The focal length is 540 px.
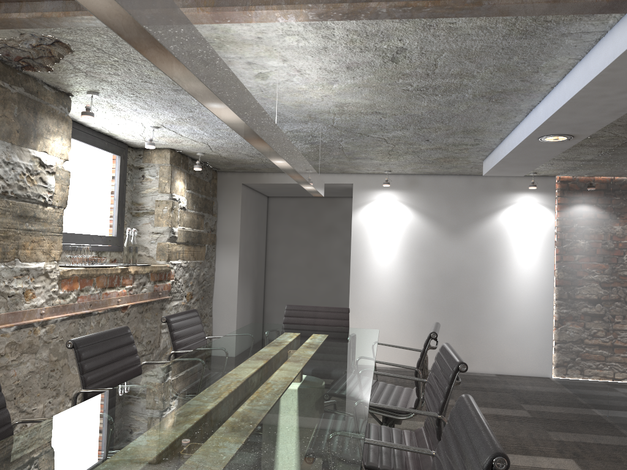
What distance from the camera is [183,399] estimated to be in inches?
71.3

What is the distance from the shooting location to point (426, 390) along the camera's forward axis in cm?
238

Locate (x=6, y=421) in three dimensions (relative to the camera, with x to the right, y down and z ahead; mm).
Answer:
(-937, 571, 1658)

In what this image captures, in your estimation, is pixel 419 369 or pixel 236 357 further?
pixel 419 369

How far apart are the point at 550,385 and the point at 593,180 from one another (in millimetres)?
2063

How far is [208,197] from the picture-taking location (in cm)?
602

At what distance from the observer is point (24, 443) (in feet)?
4.47

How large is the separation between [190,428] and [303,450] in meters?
0.35

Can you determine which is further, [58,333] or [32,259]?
[58,333]

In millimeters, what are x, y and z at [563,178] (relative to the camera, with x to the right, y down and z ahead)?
(2571, -583, 5594)

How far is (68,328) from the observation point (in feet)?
11.2

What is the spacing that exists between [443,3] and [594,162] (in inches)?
140

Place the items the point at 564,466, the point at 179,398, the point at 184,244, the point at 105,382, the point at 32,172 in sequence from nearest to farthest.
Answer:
the point at 179,398, the point at 105,382, the point at 32,172, the point at 564,466, the point at 184,244

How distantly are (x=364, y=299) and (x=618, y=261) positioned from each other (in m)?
2.64

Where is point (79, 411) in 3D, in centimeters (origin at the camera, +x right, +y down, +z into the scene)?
(-71, 53, 164)

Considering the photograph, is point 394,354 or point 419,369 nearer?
point 419,369

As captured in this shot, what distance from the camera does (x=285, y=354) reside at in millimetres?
2696

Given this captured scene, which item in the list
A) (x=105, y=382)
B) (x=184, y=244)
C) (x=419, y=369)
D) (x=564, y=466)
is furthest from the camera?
(x=184, y=244)

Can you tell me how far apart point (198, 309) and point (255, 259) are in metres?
1.44

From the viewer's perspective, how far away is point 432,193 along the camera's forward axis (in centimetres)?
601

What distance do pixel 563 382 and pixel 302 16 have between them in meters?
4.82

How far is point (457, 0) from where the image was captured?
182 cm

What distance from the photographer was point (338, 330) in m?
3.63
